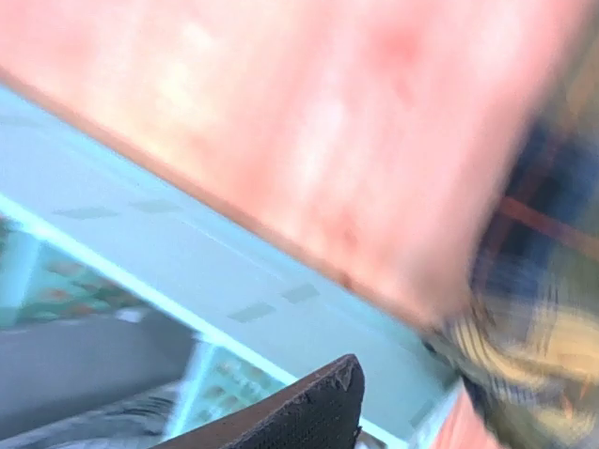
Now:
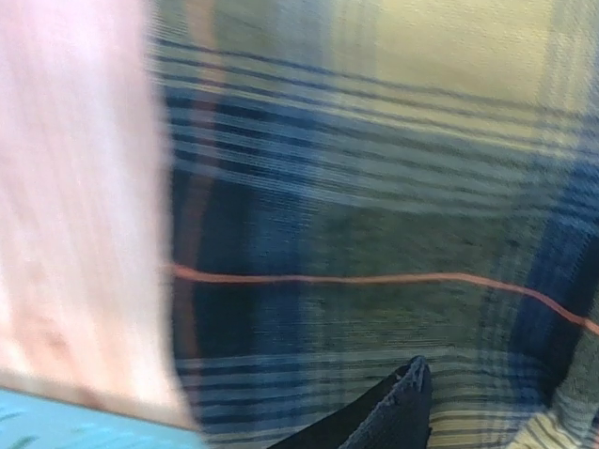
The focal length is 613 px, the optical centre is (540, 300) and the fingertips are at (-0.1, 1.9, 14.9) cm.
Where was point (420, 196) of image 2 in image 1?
out of view
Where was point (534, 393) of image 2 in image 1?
out of view
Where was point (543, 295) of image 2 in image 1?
out of view
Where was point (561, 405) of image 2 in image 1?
out of view
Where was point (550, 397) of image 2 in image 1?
out of view
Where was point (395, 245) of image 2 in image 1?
out of view
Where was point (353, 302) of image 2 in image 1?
[578, 255]
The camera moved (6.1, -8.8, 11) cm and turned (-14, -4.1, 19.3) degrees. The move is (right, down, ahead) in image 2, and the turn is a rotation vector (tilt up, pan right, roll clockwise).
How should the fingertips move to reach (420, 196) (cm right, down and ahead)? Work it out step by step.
Match in image 1: out of view, so can't triangulate
Estimated depth ≈ 14.6 cm
Right of the camera = (x - centre x) · depth / focal length = (420 - 540) · 14.6 / 613 = -2.9 cm
Down from the camera = (y - centre y) · depth / focal length = (196 - 300) · 14.6 / 613 = -2.5 cm
Offset = (right, down, depth) - fingertips = (-2.9, -2.5, 14.6) - (-0.1, 1.9, 14.9) = (-2.8, -4.4, -0.3) cm
Would the fingertips close on that exact spot? no
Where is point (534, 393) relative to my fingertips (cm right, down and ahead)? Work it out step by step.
Match in image 1: out of view, so can't triangulate
Estimated depth ≈ 17.5 cm
Right of the camera = (x - centre x) · depth / focal length = (534 - 540) · 17.5 / 613 = -0.2 cm
Down from the camera = (y - centre y) · depth / focal length = (393 - 300) · 17.5 / 613 = 2.7 cm
Offset = (right, down, depth) - fingertips = (-0.2, 2.7, 17.5) - (-0.1, 1.9, 14.9) = (-0.1, 0.8, 2.6) cm
Would the fingertips close on that exact spot? no
